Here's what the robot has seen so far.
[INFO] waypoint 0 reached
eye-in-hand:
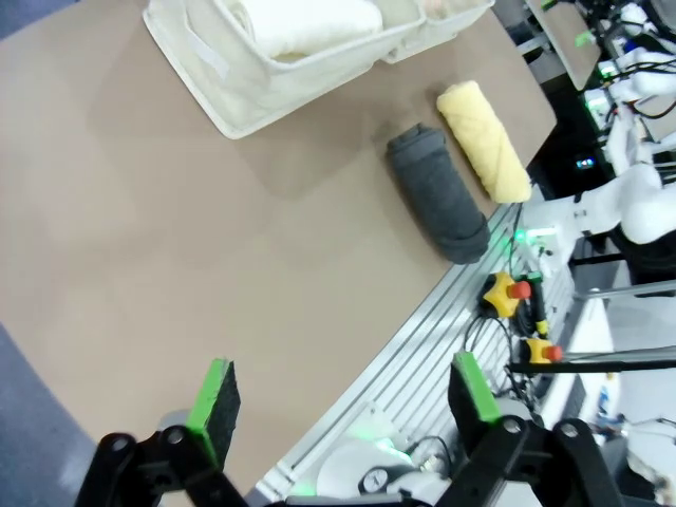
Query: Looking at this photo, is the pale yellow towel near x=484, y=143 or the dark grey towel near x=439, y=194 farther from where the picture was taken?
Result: The pale yellow towel.
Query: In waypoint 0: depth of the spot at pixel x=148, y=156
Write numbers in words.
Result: Thirty-six centimetres.
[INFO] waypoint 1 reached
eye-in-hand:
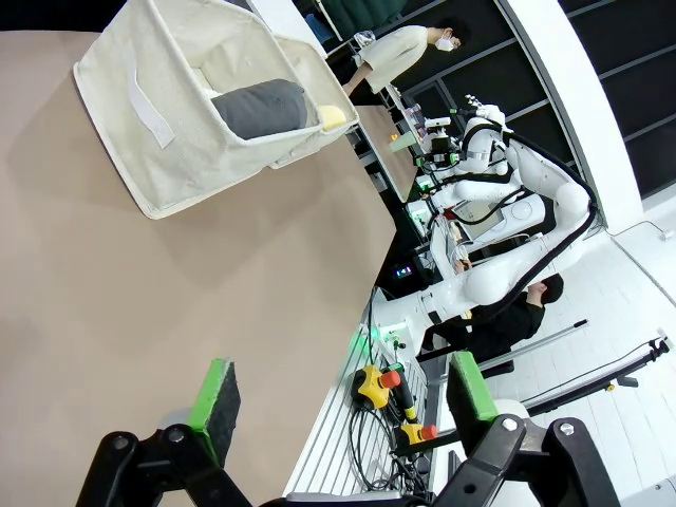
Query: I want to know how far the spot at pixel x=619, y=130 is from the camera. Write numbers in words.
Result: Three hundred seventeen centimetres.
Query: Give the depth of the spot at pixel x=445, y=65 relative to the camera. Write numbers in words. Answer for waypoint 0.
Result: Sixty-five centimetres.
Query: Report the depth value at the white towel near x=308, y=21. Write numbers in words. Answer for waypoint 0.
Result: Forty centimetres.
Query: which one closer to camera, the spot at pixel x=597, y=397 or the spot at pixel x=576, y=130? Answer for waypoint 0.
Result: The spot at pixel x=597, y=397.
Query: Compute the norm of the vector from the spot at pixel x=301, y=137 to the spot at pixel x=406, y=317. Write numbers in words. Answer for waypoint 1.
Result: Seventy-one centimetres.
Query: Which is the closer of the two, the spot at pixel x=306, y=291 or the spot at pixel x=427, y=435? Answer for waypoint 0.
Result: The spot at pixel x=306, y=291.
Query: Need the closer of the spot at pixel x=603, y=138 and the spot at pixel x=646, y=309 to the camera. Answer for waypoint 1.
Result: The spot at pixel x=646, y=309.
